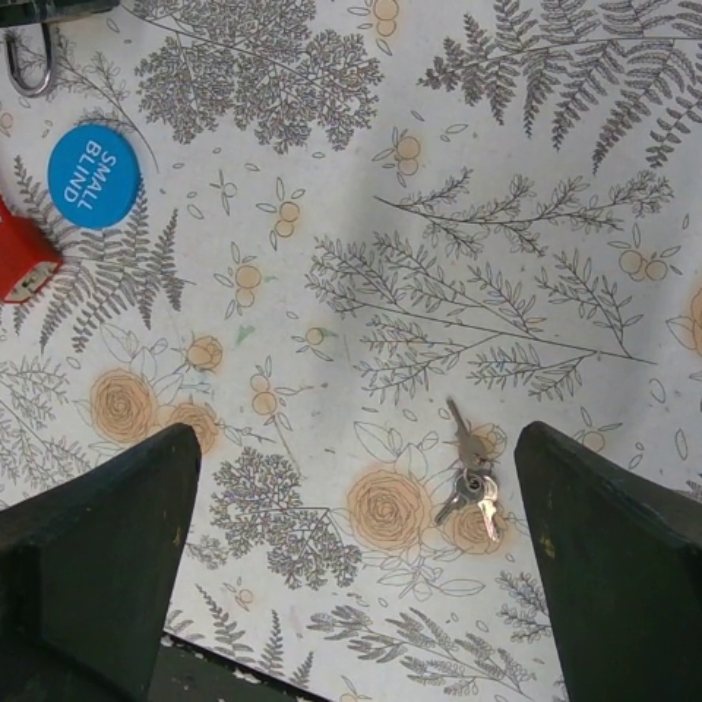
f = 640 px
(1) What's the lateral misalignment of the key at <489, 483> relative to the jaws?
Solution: Right 59 millimetres
